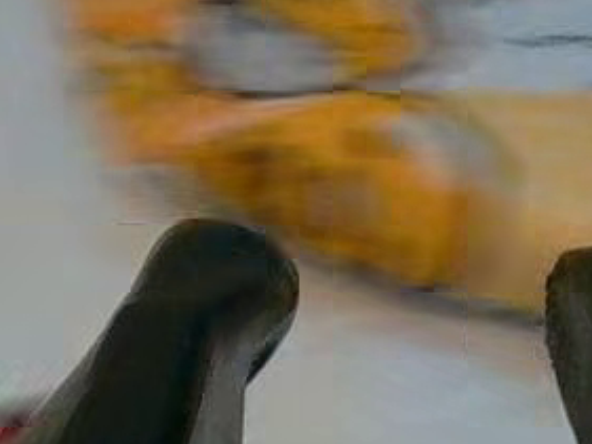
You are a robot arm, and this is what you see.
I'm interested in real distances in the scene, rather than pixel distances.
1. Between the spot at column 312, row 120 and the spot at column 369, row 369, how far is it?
9.2 centimetres
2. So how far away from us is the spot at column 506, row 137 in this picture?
30.7 centimetres
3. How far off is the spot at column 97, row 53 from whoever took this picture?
45.5 centimetres
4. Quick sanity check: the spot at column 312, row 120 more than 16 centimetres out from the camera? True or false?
true
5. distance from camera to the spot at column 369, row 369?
29.7 centimetres
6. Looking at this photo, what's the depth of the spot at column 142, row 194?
37.4 centimetres
